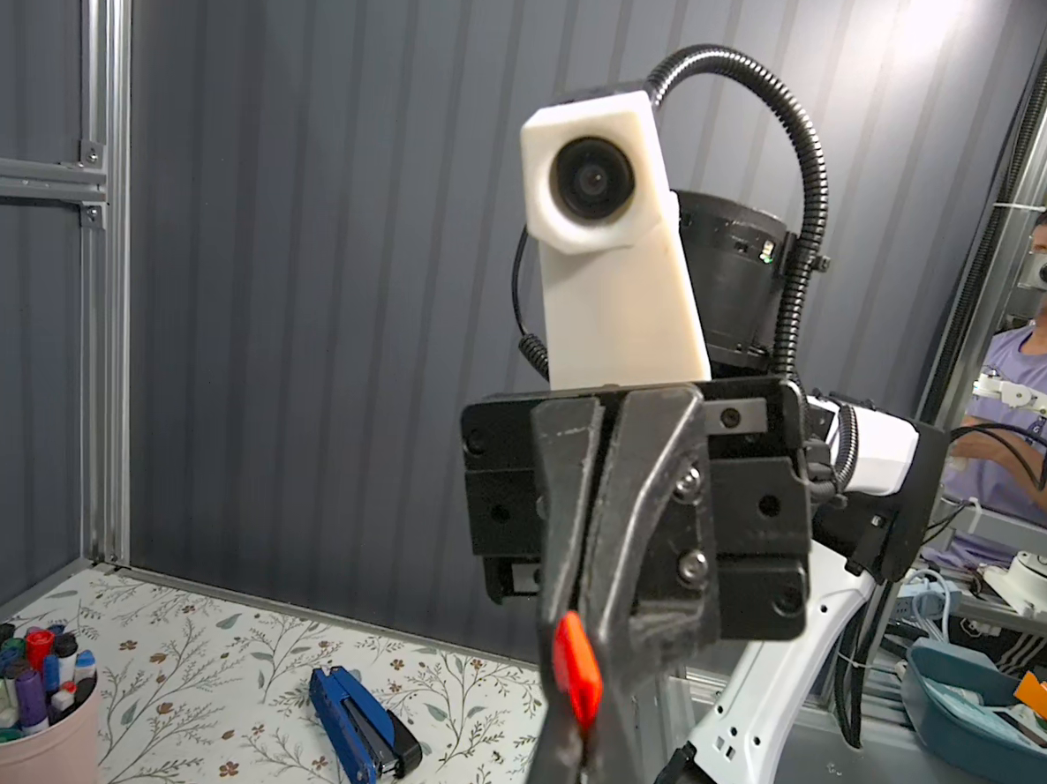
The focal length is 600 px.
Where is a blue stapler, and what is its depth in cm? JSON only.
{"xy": [372, 743], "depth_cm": 58.7}
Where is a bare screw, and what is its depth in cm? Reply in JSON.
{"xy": [690, 567], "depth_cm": 14.9}
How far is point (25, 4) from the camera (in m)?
0.591
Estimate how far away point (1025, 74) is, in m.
0.627
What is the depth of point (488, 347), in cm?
73.4
